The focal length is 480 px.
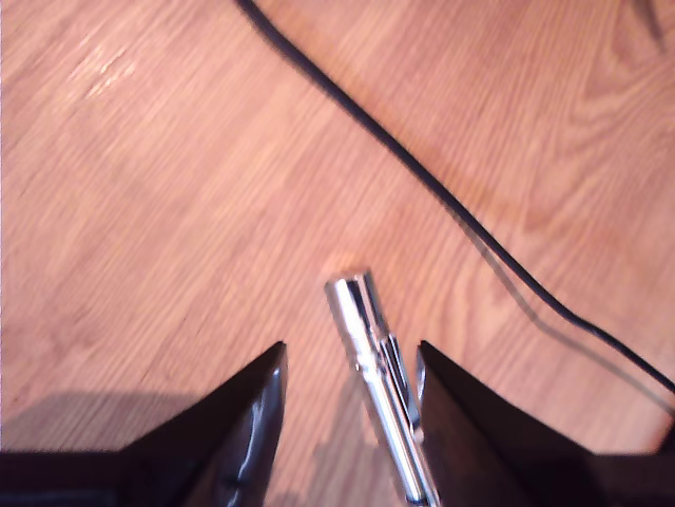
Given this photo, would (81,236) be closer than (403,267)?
Yes

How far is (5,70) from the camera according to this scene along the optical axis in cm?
14.6

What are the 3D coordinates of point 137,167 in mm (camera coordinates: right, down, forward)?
(-69, -29, 162)

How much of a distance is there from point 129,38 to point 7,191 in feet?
0.205

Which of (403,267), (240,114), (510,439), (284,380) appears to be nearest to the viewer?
(510,439)

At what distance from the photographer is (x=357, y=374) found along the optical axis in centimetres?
19.6

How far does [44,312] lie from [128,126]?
2.58 inches

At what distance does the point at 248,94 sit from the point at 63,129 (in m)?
0.061

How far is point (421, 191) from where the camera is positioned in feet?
0.670

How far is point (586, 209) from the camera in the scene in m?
0.242

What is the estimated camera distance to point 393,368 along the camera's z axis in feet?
0.613

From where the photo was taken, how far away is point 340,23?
188 mm

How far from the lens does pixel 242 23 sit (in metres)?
0.173

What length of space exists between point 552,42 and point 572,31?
0.60 inches

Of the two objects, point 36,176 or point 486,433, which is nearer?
point 486,433

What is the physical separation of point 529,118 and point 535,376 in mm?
123

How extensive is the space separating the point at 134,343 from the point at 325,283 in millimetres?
71

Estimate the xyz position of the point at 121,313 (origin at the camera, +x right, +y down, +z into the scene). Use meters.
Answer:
(-0.074, 0.020, 0.161)

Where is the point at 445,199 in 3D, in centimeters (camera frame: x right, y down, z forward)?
(4.4, -2.3, 20.6)

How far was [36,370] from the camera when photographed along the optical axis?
0.498 feet

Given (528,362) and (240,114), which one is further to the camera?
(528,362)

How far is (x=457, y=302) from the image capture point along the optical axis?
0.701ft

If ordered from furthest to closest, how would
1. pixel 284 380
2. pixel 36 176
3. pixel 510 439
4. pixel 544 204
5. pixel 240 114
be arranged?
pixel 544 204 → pixel 240 114 → pixel 36 176 → pixel 284 380 → pixel 510 439
